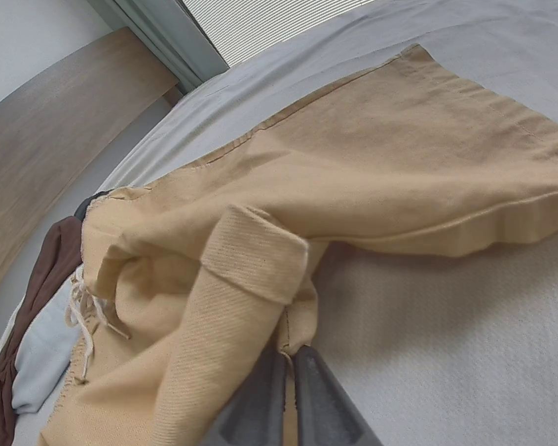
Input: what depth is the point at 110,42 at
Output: 83.3 cm
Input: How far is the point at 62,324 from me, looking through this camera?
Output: 23.8 cm
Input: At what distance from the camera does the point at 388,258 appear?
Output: 11.2 cm
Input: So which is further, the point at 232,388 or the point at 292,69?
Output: The point at 292,69
